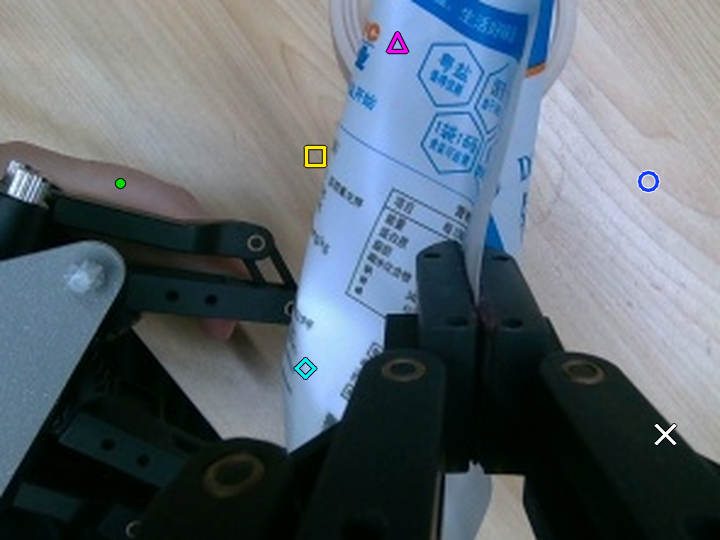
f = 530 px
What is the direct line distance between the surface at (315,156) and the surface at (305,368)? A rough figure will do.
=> 15 cm.
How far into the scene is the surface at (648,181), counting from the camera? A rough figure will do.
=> 25 cm.
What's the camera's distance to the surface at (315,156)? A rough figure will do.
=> 26 cm.
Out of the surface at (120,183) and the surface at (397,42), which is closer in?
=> The surface at (397,42).
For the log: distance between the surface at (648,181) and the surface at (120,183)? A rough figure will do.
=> 23 cm.
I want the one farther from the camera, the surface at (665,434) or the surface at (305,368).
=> The surface at (305,368).
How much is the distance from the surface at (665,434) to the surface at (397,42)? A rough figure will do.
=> 9 cm.
